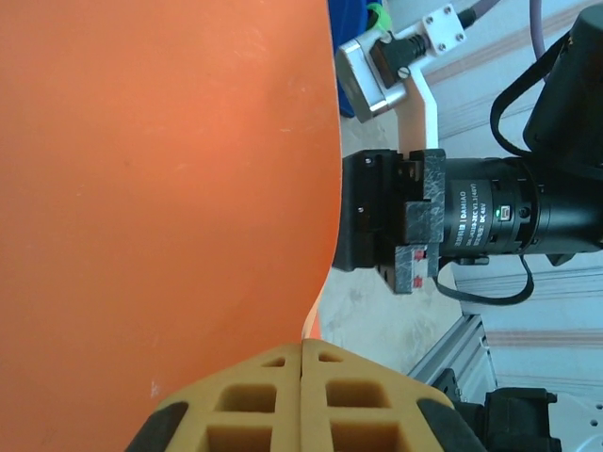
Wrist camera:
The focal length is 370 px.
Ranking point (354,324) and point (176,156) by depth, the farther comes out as point (354,324).
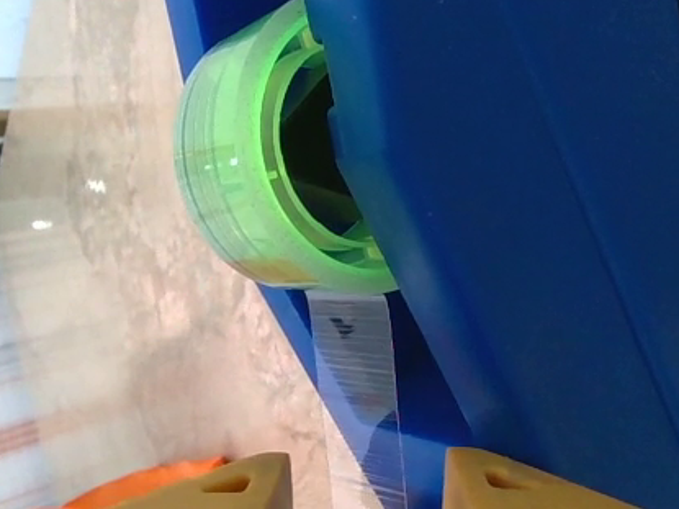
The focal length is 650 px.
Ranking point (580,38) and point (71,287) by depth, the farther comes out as point (71,287).
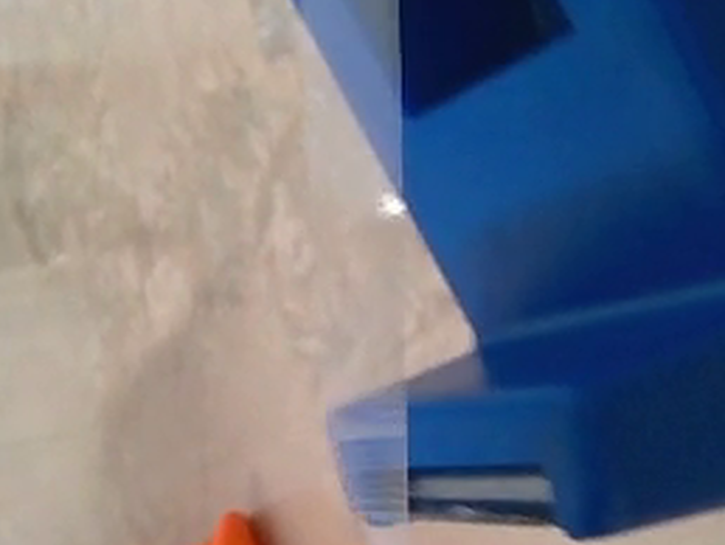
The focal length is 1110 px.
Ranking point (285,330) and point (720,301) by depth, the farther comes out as point (285,330).
